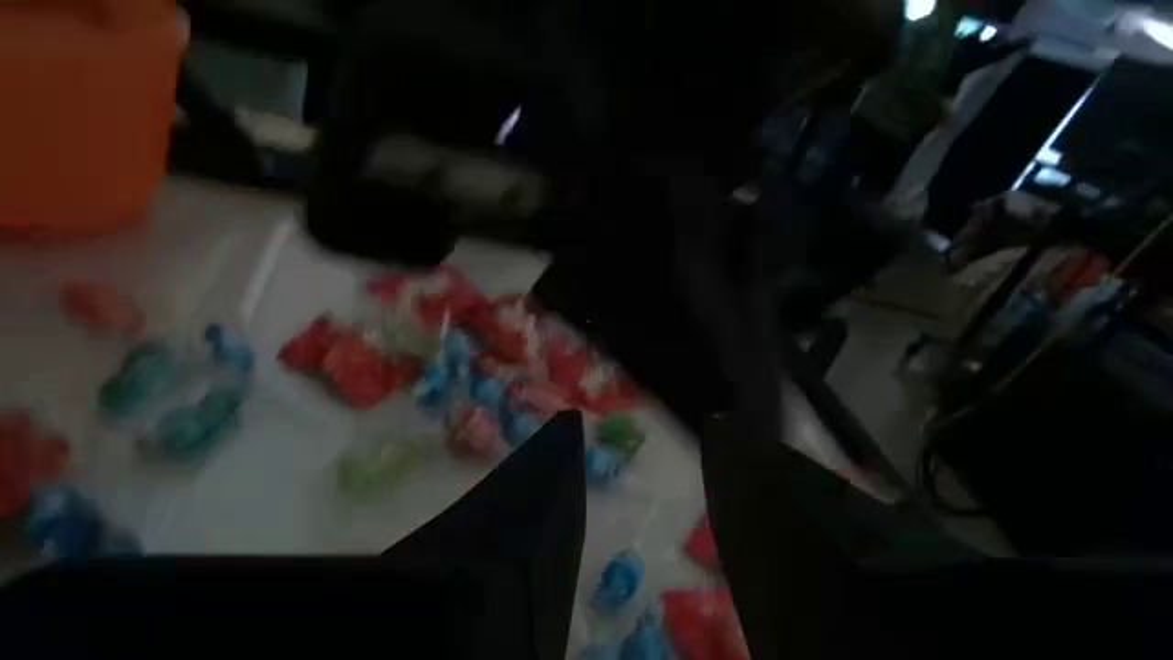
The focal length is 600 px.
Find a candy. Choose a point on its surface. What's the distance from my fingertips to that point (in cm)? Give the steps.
Where the fingertips would meet: at (649, 434), depth ≈ 10.9 cm
Candy: at (620, 580), depth ≈ 30.1 cm
Forward = object depth - fingertip depth = 30.1 - 10.9 = 19.2 cm
Right of the fingertips ≈ 0.4 cm
Down from the fingertips ≈ 10.6 cm
Straight-line distance = √(forward² + right² + down²) = √(19.2² + 0.4² + 10.6²) = 21.9 cm
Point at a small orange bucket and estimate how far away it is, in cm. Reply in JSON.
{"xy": [92, 52], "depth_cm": 32.0}
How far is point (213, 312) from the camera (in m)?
0.374
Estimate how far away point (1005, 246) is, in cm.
307.8
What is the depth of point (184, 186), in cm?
47.9
